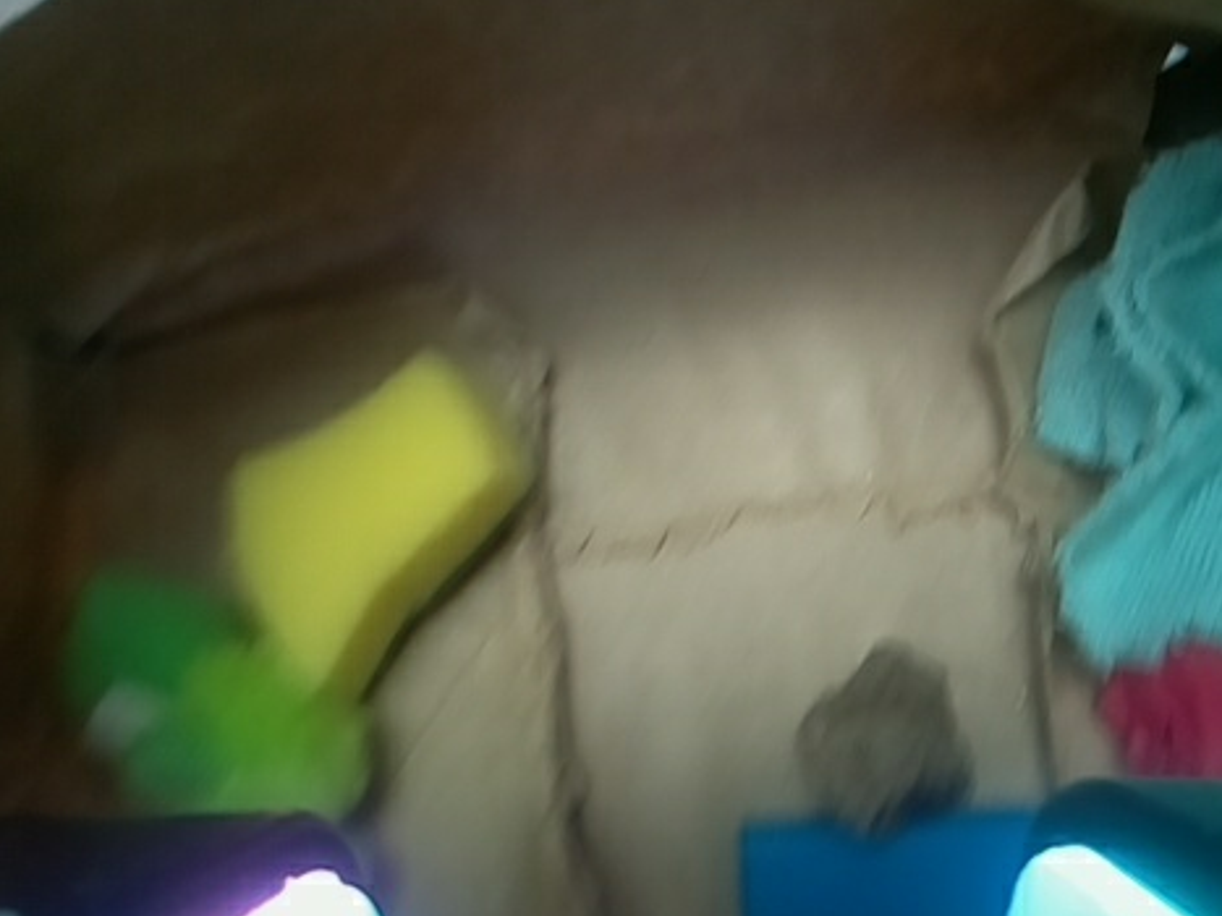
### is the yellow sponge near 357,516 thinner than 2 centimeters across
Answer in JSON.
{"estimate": false}

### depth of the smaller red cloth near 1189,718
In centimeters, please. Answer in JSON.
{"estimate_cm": 14.9}

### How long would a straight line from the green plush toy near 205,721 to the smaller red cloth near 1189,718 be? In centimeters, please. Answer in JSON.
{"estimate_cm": 17.3}

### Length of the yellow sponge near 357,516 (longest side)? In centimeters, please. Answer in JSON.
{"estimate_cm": 5.9}

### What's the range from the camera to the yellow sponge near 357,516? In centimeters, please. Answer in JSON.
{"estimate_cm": 15.5}

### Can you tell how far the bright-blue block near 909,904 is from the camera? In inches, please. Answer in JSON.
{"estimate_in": 6.6}

